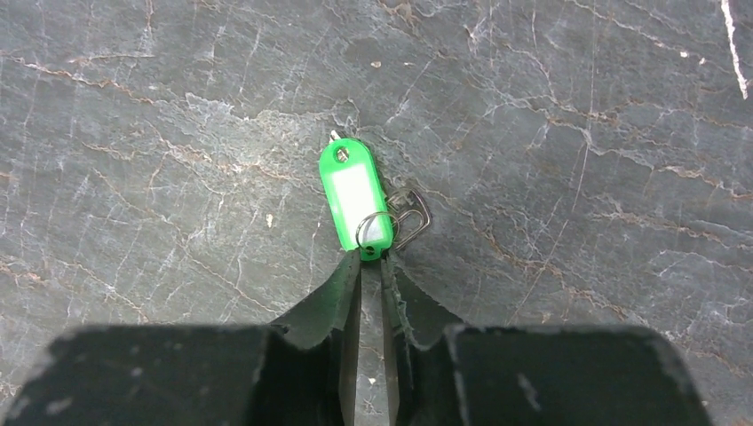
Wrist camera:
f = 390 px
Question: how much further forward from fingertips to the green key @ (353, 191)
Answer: 1.8 cm

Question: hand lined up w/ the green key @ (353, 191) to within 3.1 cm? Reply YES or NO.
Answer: YES

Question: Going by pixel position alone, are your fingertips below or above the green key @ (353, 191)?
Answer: below

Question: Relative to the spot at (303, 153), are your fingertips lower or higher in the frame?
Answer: lower

